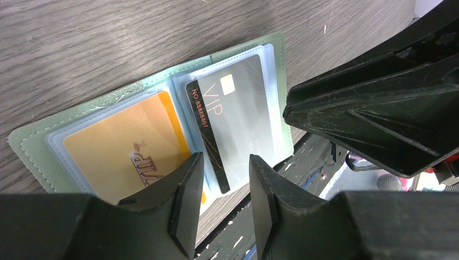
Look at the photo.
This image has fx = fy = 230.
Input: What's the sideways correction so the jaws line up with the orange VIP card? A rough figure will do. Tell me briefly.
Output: 0.05 m left.
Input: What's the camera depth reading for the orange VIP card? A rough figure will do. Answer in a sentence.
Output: I'd estimate 0.12 m.
